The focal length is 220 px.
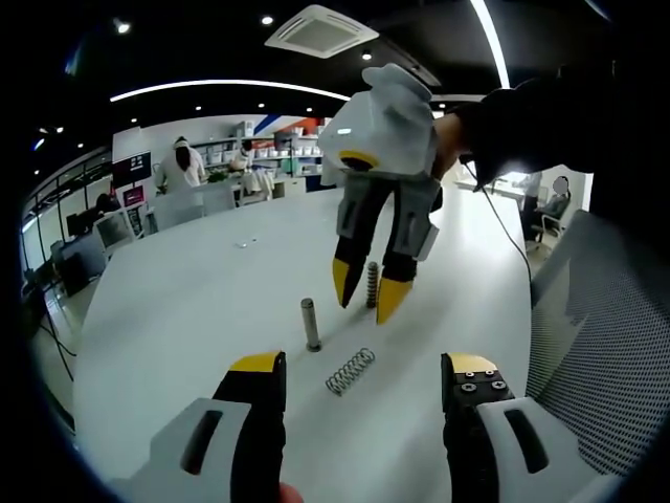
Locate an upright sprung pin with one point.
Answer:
[372,284]

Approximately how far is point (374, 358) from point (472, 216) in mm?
810

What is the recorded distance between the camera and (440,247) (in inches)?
18.97

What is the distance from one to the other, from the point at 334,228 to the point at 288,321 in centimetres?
40.1

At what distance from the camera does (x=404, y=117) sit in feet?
0.367

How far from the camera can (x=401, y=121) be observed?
113mm

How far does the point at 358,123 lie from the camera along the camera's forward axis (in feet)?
0.376

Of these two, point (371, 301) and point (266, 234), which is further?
point (266, 234)

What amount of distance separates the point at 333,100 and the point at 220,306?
515.6cm

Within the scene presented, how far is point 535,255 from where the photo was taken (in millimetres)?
2136

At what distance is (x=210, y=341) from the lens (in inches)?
8.15

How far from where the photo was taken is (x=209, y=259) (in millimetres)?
428

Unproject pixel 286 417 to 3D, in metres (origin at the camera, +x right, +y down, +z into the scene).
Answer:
(-0.053, 0.128, 0.138)

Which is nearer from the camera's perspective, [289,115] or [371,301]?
[371,301]

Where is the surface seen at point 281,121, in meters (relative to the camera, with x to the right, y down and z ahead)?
(-1.521, -2.909, 3.874)

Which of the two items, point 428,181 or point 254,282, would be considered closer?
point 428,181

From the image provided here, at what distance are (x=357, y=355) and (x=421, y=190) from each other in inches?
6.50

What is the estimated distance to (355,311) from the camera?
0.276 m
